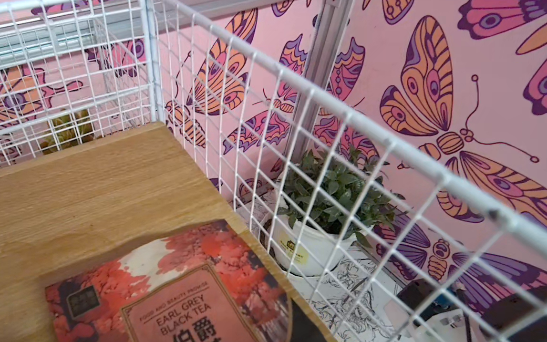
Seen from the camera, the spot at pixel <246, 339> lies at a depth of 10.4 cm.
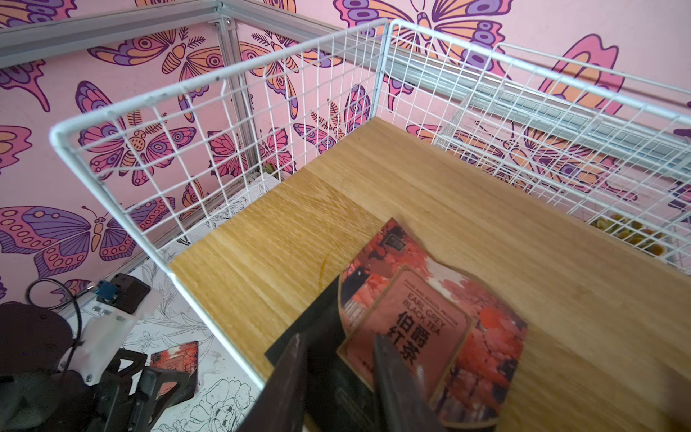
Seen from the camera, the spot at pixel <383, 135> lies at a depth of 20.5 cm.
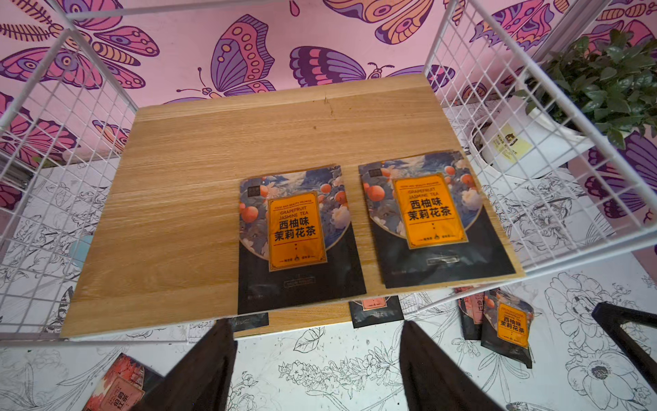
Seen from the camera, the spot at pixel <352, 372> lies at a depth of 33.6 cm.
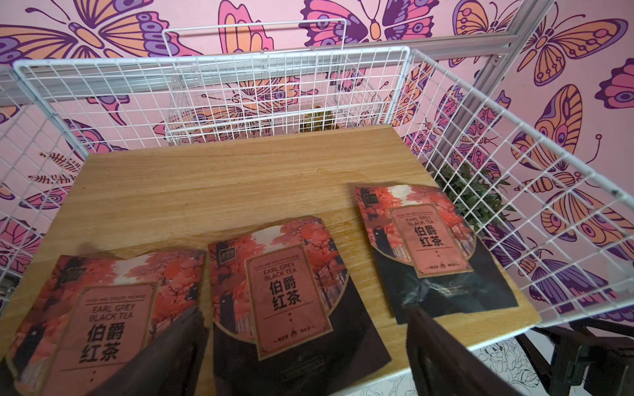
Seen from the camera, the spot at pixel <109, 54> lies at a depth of 33.4 cm.
